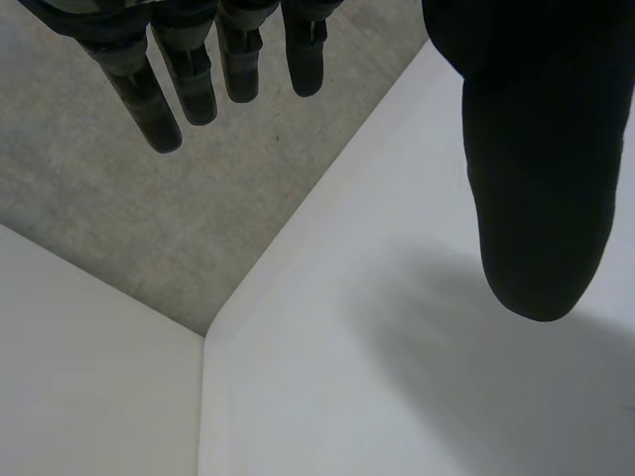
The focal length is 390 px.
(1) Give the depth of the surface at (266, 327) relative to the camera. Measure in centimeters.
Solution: ~47.6 cm.
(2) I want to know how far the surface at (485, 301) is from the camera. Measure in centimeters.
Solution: ~23.6 cm.
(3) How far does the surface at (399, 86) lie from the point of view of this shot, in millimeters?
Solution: ~631 mm.
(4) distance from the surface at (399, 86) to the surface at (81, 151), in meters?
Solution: ~0.502 m.
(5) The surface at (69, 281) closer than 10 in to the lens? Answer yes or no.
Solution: No.
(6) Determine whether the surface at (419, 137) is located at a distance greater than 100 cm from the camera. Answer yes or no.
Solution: No.
